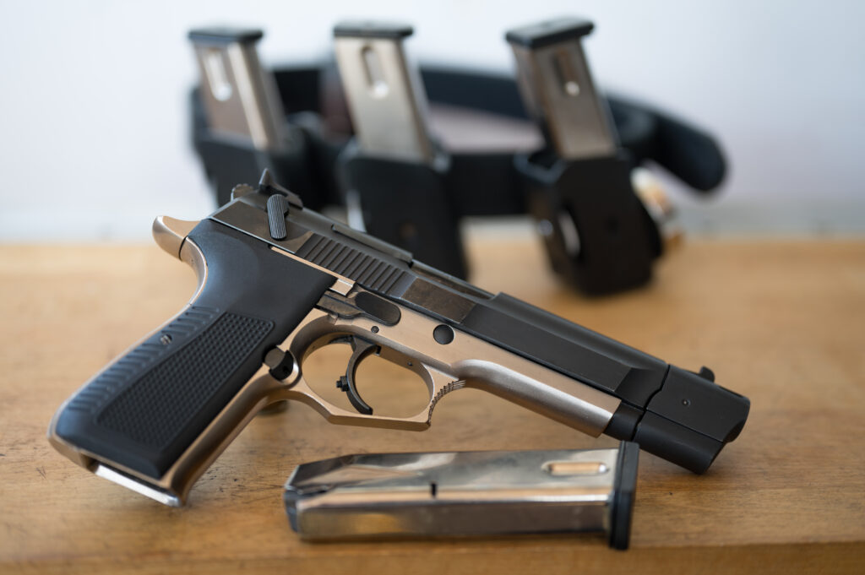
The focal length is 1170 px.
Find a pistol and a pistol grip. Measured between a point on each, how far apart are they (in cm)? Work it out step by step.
Pistol: pixel (364, 311), depth ~ 46.5 cm
Pistol grip: pixel (190, 357), depth ~ 43.2 cm
Offset in the image plane ~ 6.4 cm
Depth offset = 46.5 - 43.2 = 3.3 cm
Total distance = sqrt(offset in the image plane**2 + depth offset**2) = sqrt(6.4**2 + 3.3**2) = 7.2 cm
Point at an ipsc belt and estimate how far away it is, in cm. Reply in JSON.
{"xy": [454, 179], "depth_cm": 63.8}
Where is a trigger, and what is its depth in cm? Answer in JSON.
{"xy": [351, 374], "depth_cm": 45.8}
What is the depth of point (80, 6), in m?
0.723
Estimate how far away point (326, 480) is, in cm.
43.0
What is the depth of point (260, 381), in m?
0.442
